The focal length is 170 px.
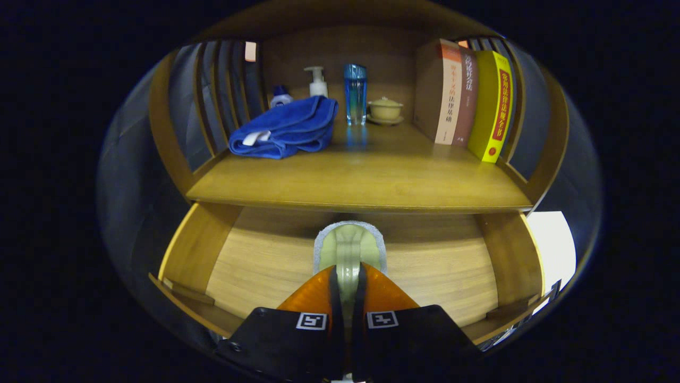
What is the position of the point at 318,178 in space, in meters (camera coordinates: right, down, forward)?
(-0.035, -0.029, 0.225)

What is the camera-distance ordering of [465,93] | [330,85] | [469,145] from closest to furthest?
[465,93] → [469,145] → [330,85]

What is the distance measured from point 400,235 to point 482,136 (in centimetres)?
27.9

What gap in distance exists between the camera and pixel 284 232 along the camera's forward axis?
0.319 m

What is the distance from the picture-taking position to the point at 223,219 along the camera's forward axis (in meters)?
0.301

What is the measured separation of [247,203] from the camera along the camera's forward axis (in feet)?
0.658

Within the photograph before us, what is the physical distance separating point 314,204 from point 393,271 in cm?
17.9

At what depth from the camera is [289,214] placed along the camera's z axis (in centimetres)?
35.2

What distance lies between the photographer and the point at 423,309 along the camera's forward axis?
0.062 meters

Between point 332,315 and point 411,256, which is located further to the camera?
point 411,256

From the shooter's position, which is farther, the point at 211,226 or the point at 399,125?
the point at 399,125

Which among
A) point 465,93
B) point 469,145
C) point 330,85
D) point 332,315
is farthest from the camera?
point 330,85

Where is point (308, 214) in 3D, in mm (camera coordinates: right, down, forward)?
(-75, 38, 349)

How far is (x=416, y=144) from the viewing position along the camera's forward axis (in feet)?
1.020

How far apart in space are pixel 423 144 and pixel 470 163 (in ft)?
0.344

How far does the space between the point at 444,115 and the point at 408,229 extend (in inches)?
10.59

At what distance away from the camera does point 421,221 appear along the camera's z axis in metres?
0.318

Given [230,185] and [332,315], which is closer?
[332,315]

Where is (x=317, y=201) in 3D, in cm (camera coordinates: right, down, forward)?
(-3.1, 0.4, 19.0)

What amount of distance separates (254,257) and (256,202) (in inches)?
6.26

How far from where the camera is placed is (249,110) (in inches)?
15.03

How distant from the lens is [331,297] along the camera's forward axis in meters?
0.089

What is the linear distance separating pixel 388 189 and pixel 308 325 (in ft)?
0.579
